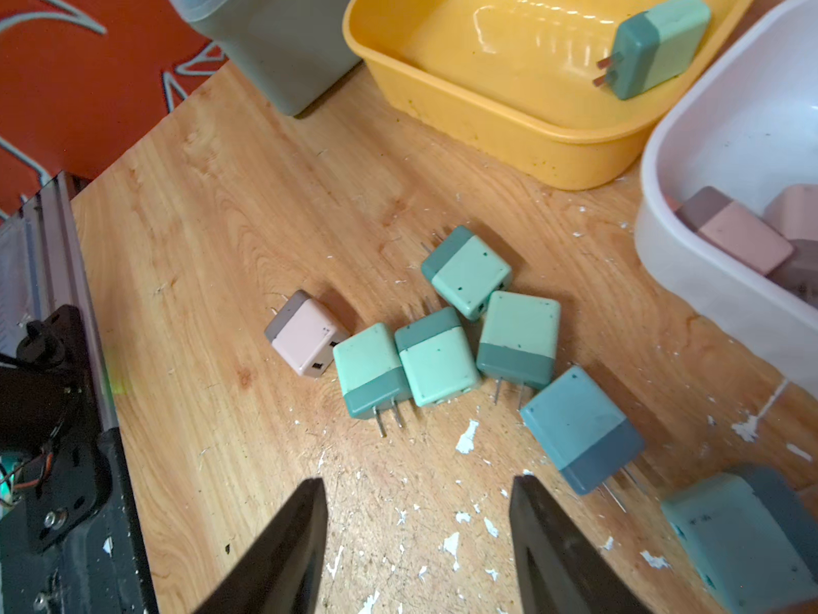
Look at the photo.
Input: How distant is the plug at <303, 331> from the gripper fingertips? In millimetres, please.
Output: 162 mm.
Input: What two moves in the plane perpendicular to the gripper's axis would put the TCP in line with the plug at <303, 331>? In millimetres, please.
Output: Left 79 mm / down 35 mm.
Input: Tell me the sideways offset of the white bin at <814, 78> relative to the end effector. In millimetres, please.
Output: Right 224 mm.
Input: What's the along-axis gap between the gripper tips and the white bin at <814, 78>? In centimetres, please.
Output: 16.6 cm.
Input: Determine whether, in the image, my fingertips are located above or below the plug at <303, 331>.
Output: Below.
